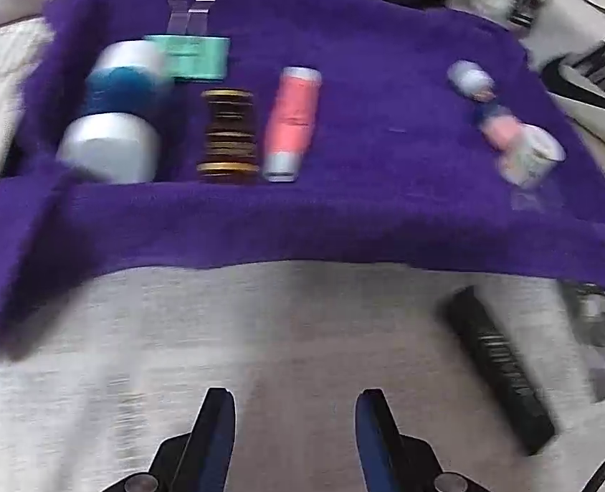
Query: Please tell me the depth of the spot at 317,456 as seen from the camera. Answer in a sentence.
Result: The spot at 317,456 appears at a camera distance of 14.1 centimetres.
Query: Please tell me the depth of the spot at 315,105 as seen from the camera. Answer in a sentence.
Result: The spot at 315,105 appears at a camera distance of 24.4 centimetres.
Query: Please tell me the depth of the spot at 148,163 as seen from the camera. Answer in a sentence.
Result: The spot at 148,163 appears at a camera distance of 16.9 centimetres.
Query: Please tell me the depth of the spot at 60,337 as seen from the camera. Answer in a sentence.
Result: The spot at 60,337 appears at a camera distance of 14.2 centimetres.
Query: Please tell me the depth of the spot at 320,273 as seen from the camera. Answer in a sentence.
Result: The spot at 320,273 appears at a camera distance of 18.6 centimetres.
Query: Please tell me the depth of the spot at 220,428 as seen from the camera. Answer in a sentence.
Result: The spot at 220,428 appears at a camera distance of 9.9 centimetres.
